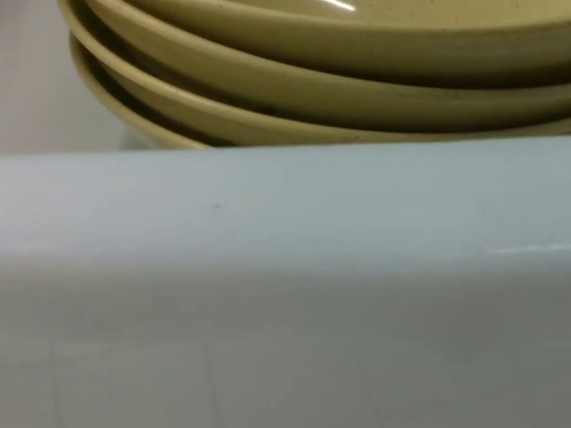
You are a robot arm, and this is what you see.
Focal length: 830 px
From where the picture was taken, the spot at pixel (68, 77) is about 32.9cm away.
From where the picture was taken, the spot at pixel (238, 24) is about 21.0cm away.
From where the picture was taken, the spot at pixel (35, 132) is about 29.2cm away.
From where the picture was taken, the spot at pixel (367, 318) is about 12.0cm away.
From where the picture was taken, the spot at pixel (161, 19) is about 22.7cm away.
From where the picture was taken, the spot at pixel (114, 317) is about 12.3cm away.
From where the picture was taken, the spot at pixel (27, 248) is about 11.9cm away.
